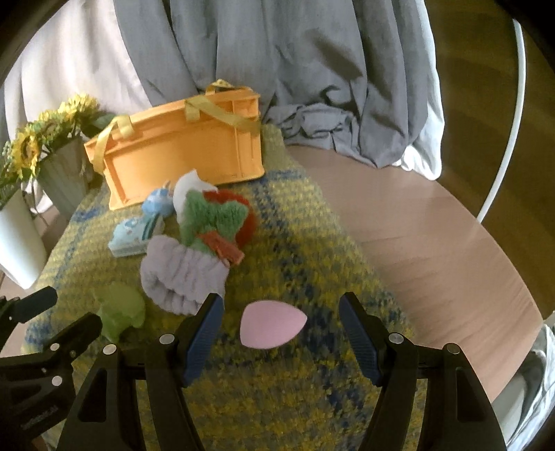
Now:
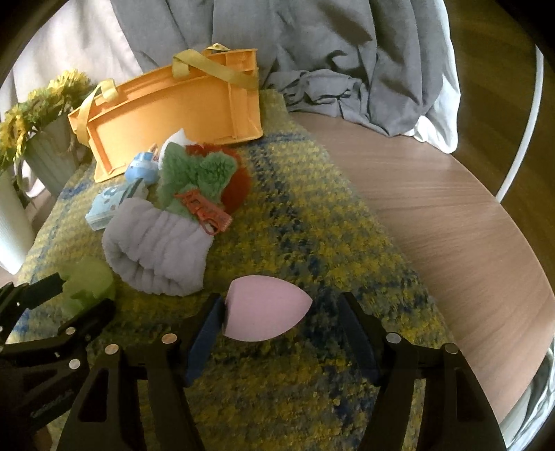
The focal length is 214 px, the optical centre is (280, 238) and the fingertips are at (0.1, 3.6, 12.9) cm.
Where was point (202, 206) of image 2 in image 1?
[220, 245]
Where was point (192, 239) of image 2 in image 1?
[214, 271]
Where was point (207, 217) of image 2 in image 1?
[225, 253]
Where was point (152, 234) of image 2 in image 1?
[183, 267]
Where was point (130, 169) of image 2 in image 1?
[147, 203]
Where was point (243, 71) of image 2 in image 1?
[248, 117]
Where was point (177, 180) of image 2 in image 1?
[198, 222]
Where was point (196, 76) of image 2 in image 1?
[206, 120]
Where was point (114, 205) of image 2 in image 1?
[137, 237]
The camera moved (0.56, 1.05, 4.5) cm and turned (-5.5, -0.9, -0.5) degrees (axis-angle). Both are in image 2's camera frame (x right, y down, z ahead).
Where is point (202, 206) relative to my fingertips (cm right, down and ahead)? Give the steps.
Match in image 1: (220, 245)
Lens distortion: too large to triangulate
Estimated depth ≈ 15.0 cm
Right of the camera ≈ -5.8 cm
Down from the camera ≈ -2.3 cm
Offset = (right, down, depth) − fingertips = (-5.8, -2.3, 15.0) − (0.1, 3.6, 12.9) = (-5.9, -5.9, 2.1) cm
Is that point where the fingertips would close? no
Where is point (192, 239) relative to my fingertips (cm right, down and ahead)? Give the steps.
Match in image 1: (214, 271)
Lens distortion: too large to triangulate
Estimated depth ≈ 13.9 cm
Right of the camera ≈ -6.1 cm
Down from the camera ≈ 0.1 cm
Offset = (right, down, depth) − fingertips = (-6.1, 0.1, 13.9) − (0.1, 3.6, 12.9) = (-6.2, -3.5, 1.0) cm
Is that point where the fingertips would close? no
